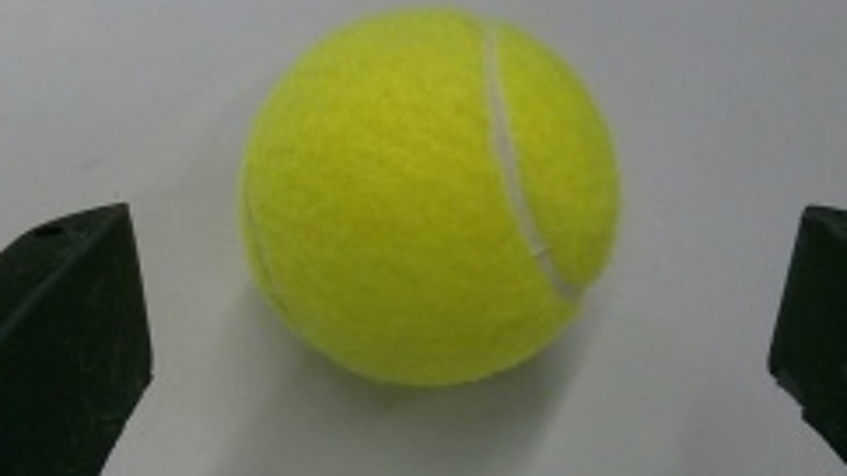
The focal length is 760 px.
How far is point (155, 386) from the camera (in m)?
0.145
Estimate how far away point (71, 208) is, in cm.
16.3
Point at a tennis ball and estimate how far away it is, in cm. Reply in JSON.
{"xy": [432, 180], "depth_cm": 10.8}
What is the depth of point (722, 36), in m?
0.233
